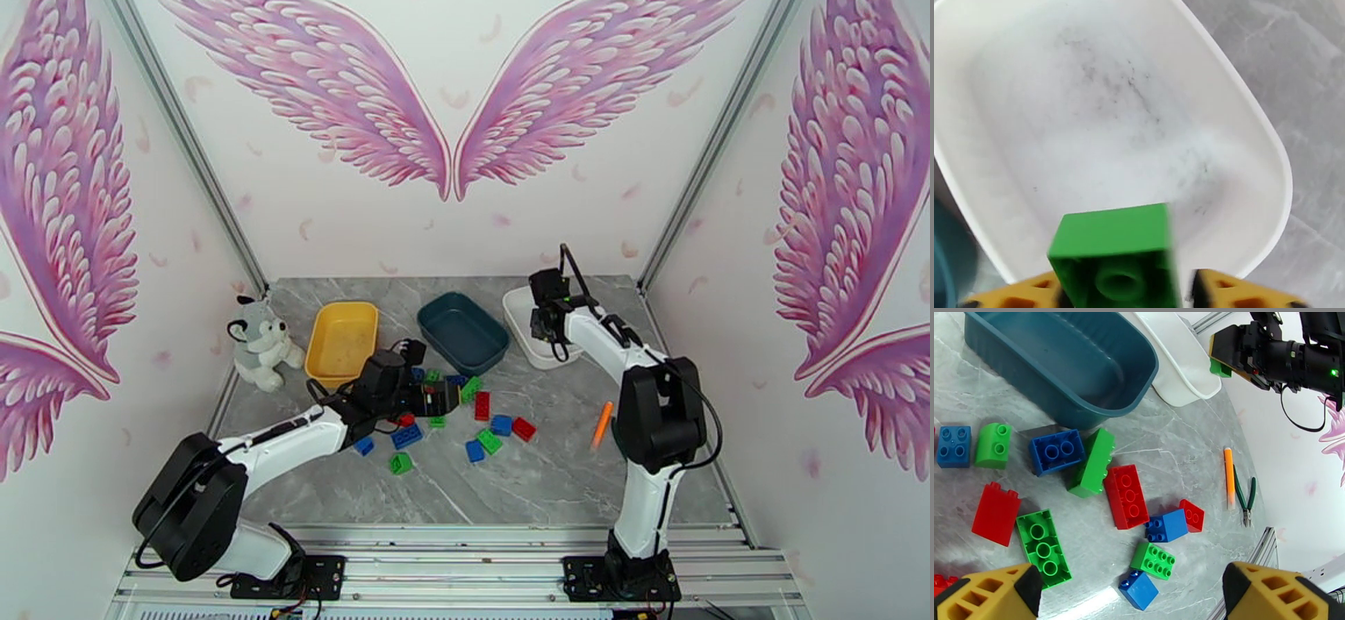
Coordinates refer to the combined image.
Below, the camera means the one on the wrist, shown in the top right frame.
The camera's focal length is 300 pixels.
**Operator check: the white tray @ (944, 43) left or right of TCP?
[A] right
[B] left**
[B] left

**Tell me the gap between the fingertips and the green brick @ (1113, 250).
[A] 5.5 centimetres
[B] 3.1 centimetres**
[B] 3.1 centimetres

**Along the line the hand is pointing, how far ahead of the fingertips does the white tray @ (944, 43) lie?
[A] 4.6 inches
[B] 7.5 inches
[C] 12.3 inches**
[A] 4.6 inches

